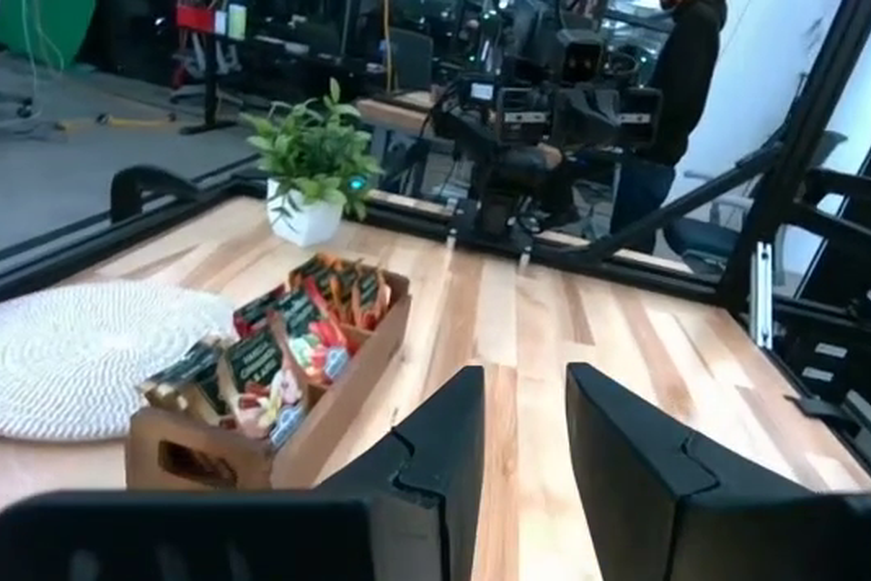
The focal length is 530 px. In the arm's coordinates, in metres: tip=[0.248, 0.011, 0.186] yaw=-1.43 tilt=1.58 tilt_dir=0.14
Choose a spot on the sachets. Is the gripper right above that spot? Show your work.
Sachets: pixel (291, 333)
Where the gripper would land: below the image
Error right in the image ≈ -0.112 m
Error up in the image ≈ 0.214 m
Image right, in the arm's axes = (cos(yaw), sin(yaw)) = (cos(-1.43), sin(-1.43)) = (0.140, -0.990)
Image up, in the arm's axes = (-sin(yaw), cos(yaw)) = (0.990, 0.140)
Move = error right × image right + error up × image up = -0.112 × (0.140, -0.990) + 0.214 × (0.990, 0.140) = (0.196, 0.141) m
Target = tip + move = (0.248, 0.011) + (0.196, 0.141) = (0.444, 0.152) m
Length of the move = √(0.196² + 0.141²) = 0.241 m
Lined up (within 0.02 m)? 0.241 ≥ 0.02, so no
